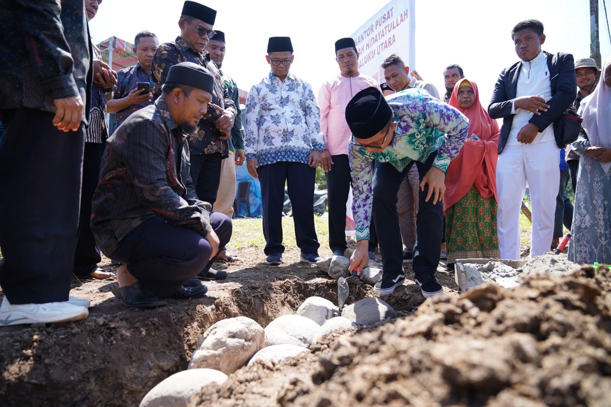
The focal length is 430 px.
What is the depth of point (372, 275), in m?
3.652
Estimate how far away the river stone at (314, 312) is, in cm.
310.5
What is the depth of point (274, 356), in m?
2.268
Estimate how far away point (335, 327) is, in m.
2.576
